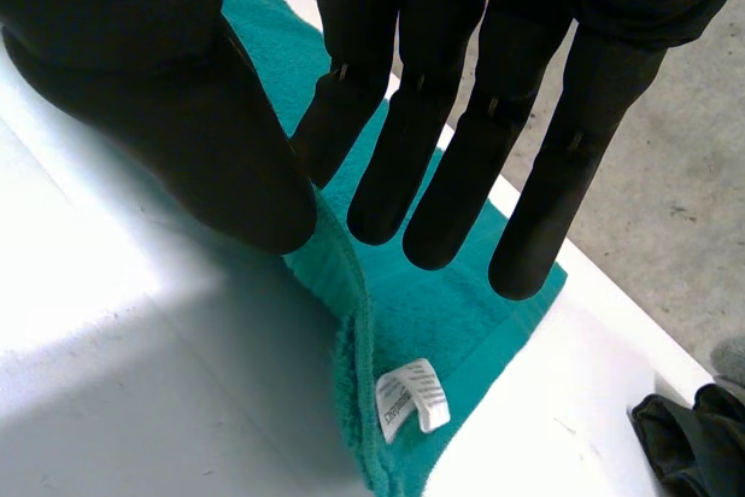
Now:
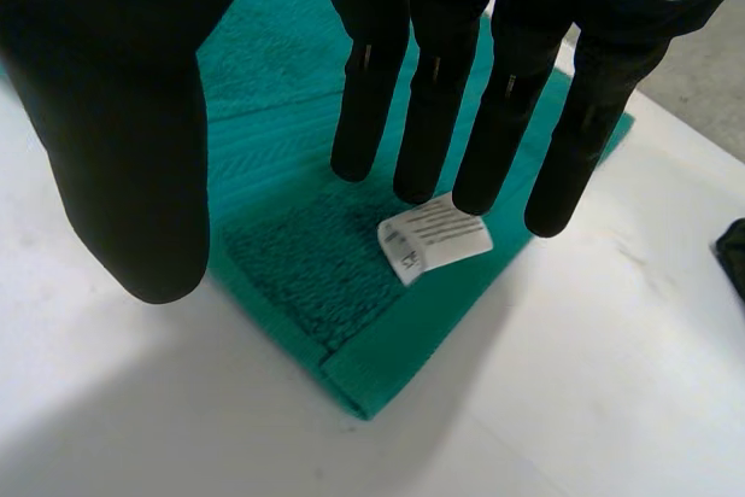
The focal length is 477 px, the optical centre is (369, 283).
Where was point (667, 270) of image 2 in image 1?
[593, 440]
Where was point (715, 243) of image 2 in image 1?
[631, 410]
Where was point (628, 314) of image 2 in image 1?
[561, 491]
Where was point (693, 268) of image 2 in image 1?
[614, 436]
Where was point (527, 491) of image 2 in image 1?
out of view
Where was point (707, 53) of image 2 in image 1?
[626, 220]
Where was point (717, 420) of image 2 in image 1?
out of view
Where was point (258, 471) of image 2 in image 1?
out of view
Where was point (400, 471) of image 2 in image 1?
out of view
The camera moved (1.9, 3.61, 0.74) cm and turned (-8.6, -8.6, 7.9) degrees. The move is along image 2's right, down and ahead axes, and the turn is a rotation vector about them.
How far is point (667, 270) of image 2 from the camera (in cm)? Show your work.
Match in image 1: (593, 440)
Lens distortion: small
Corrected for the turn = (593, 440) rotated by (8.6, 8.6, -7.9) degrees = (694, 336)
Parallax in y = 336 - 270 = 66 px
Pixels from centre = 336 - 283 = 53 px
Depth = (focal length * move down - pixels from centre * move ahead) / parallax = (477 * 3.61 - 53 * 0.74) / 66 = (1721.97 - 39.22) / 66 = 1682.75 / 66 = 25.5 cm
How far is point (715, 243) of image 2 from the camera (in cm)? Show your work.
Match in image 1: (631, 410)
Lens distortion: small
Corrected for the turn = (631, 410) rotated by (8.6, 8.6, -7.9) degrees = (737, 300)
Parallax in y = 300 - 243 = 57 px
Pixels from centre = 300 - 283 = 17 px
Depth = (focal length * move down - pixels from centre * move ahead) / parallax = (477 * 3.61 - 17 * 0.74) / 57 = (1721.97 - 12.58) / 57 = 1709.39 / 57 = 30.0 cm
